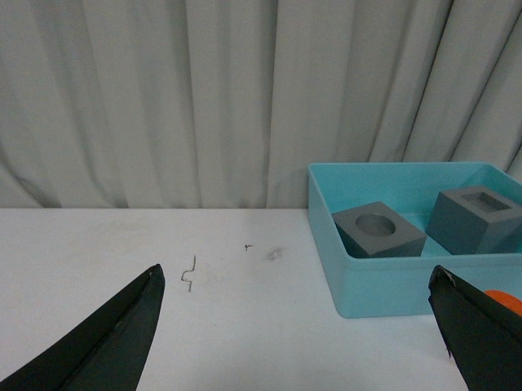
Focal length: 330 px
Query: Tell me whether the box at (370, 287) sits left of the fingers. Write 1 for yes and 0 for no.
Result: 0
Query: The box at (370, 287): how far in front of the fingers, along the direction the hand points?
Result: 18.9 centimetres
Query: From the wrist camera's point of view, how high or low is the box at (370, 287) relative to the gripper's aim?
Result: Down: 19.7 centimetres
